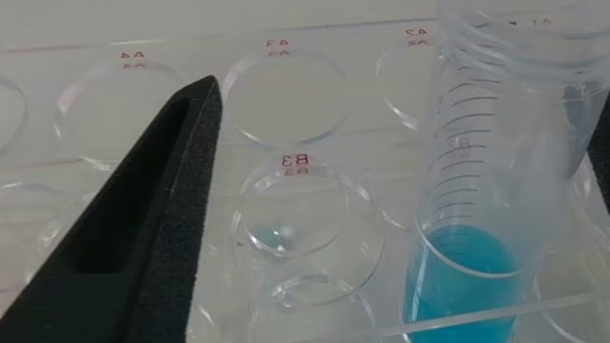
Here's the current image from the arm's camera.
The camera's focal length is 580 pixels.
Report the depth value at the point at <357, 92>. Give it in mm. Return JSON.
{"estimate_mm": 235}

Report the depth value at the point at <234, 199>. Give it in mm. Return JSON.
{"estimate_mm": 204}

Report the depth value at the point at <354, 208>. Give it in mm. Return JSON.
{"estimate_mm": 201}

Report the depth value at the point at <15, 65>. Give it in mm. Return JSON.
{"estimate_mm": 245}

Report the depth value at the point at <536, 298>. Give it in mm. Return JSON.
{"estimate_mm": 182}

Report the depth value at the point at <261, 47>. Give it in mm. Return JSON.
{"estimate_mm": 250}

